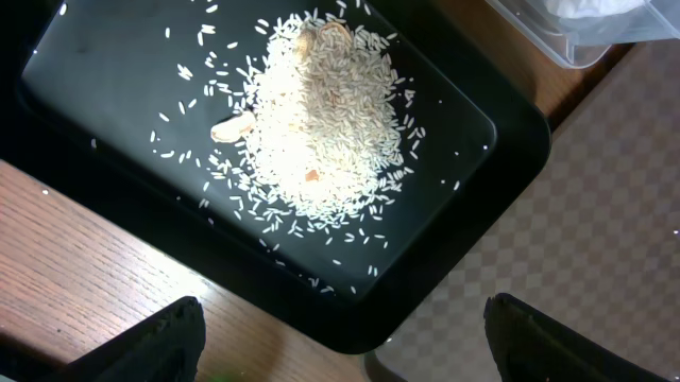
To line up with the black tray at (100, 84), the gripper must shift left.
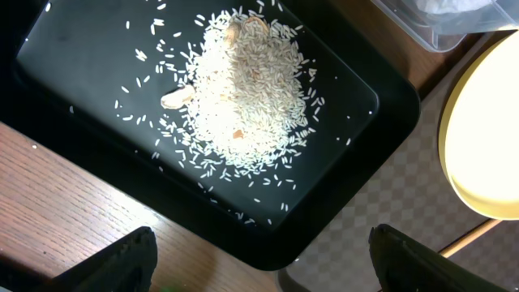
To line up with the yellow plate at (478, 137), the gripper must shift right.
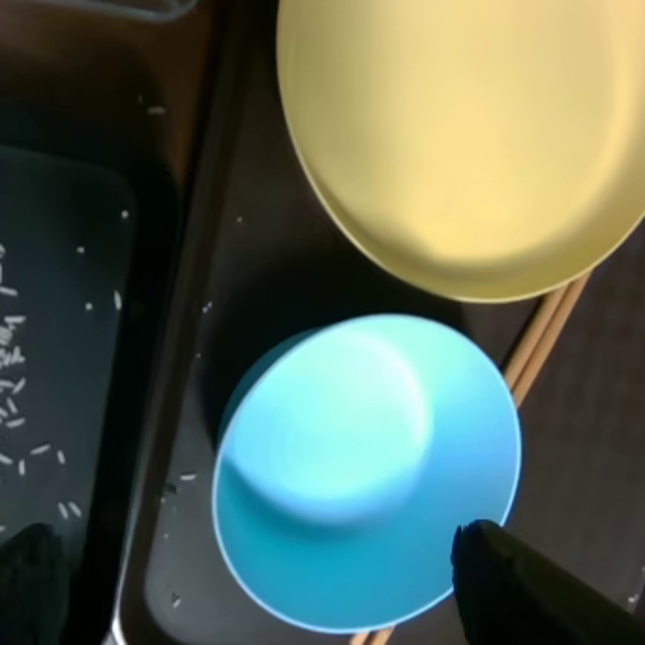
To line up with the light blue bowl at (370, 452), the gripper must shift right.
